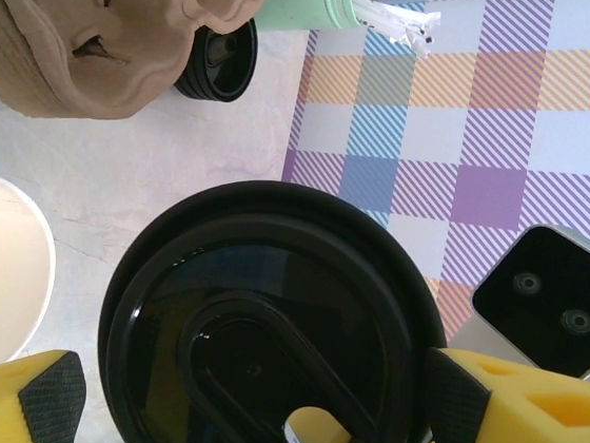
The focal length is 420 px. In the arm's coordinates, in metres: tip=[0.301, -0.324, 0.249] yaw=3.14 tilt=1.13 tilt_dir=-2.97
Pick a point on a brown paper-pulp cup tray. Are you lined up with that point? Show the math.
Brown paper-pulp cup tray: at (97, 34)
Going straight down, the gripper lands at: (252, 371)
Offset right in the image ≈ 0.123 m (measured parallel to the ground, though from here the point appears left of the landing spot)
Offset up in the image ≈ 0.091 m
Image right, in the arm's axes = (cos(yaw), sin(yaw)) = (cos(3.14), sin(3.14)) = (-1.000, 0.002)
Image up, in the arm's axes = (-sin(yaw), cos(yaw)) = (-0.002, -1.000)
Move = offset right · image right + offset up · image up = 0.123 · (-1.000, 0.002) + 0.091 · (-0.002, -1.000) = (-0.123, -0.091) m
New position = tip + move = (0.301, -0.324) + (-0.123, -0.091) = (0.178, -0.415) m
Length of the move = √((-0.123)² + (-0.091)²) = 0.153 m
Lined up (within 0.02 m)? 0.153 ≥ 0.02, so no
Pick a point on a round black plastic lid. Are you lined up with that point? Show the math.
Round black plastic lid: at (266, 329)
Going straight down, the gripper lands at: (252, 371)
Offset right in the image ≈ 0.004 m
Offset up in the image ≈ 0.009 m
Image right, in the arm's axes = (cos(yaw), sin(yaw)) = (cos(3.14), sin(3.14)) = (-1.000, 0.002)
Image up, in the arm's axes = (-sin(yaw), cos(yaw)) = (-0.002, -1.000)
Move = offset right · image right + offset up · image up = 0.004 · (-1.000, 0.002) + 0.009 · (-0.002, -1.000) = (-0.004, -0.009) m
New position = tip + move = (0.301, -0.324) + (-0.004, -0.009) = (0.297, -0.333) m
Length of the move = √((-0.004)² + (-0.009)²) = 0.010 m
Lined up (within 0.02 m)? 0.010 < 0.02, so yes
